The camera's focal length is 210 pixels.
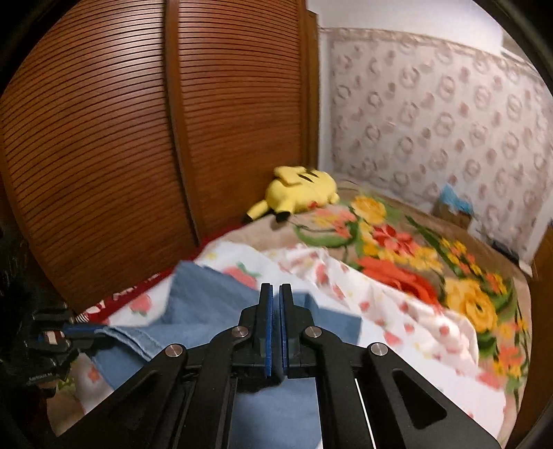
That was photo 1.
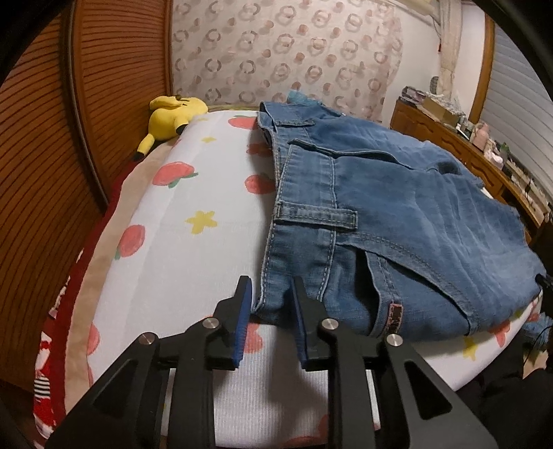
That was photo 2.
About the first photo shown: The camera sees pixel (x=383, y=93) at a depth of 143 cm.
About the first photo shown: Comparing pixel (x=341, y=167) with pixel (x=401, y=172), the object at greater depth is pixel (x=341, y=167).
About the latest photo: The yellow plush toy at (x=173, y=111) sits 70 cm from the camera.
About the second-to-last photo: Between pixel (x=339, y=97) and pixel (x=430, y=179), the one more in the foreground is pixel (x=430, y=179).
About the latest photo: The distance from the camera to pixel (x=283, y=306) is 11 cm.
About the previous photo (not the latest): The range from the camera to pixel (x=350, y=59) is 146 cm.
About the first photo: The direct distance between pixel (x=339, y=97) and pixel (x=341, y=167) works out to 68 cm.
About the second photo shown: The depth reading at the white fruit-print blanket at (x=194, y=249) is 15 cm.
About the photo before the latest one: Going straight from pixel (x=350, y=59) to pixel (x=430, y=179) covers 126 cm.
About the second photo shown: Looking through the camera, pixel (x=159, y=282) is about 13 cm away.
